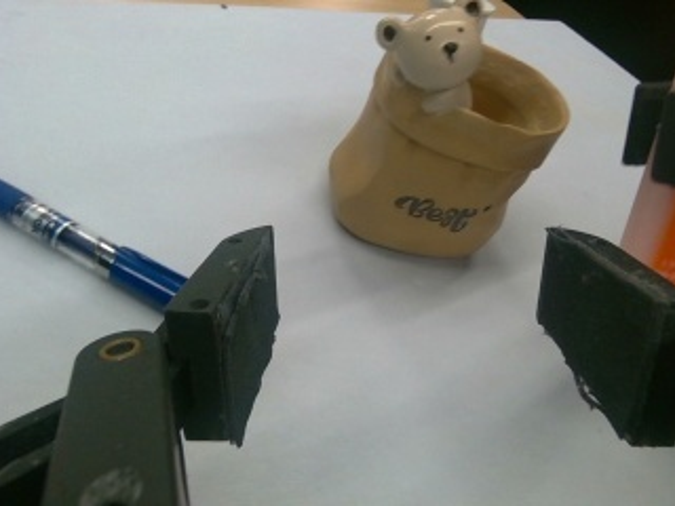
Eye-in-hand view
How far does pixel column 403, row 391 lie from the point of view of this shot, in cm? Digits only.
16.9
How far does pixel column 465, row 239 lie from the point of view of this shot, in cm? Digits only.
20.0
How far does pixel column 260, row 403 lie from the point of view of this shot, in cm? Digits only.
15.4
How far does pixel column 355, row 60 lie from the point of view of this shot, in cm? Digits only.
32.5
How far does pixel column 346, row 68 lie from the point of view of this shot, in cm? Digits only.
31.4
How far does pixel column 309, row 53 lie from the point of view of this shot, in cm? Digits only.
31.3
